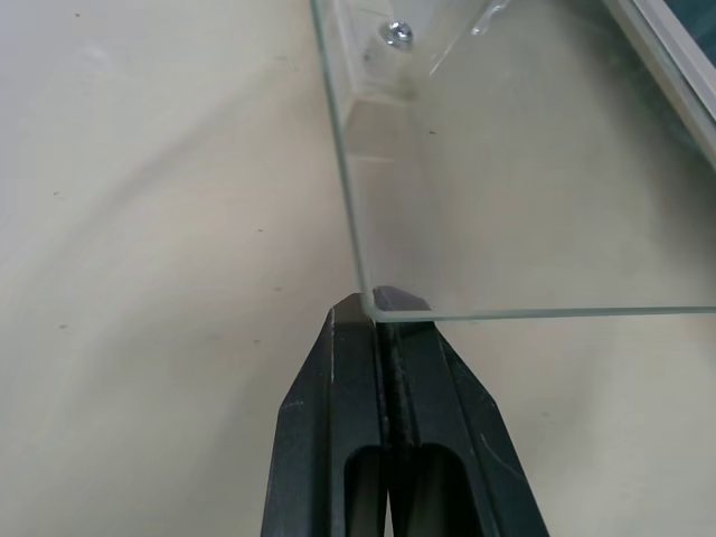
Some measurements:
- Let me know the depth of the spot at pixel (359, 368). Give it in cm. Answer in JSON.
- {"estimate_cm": 6.8}
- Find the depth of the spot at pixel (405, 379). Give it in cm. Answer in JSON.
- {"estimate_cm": 6.6}
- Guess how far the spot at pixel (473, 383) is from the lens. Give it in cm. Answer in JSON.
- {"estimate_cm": 6.8}
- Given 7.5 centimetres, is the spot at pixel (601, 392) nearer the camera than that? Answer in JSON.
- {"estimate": false}
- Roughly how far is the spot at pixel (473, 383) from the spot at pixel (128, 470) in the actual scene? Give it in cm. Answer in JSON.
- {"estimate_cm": 7.8}
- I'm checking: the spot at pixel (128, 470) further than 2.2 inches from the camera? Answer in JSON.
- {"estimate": true}
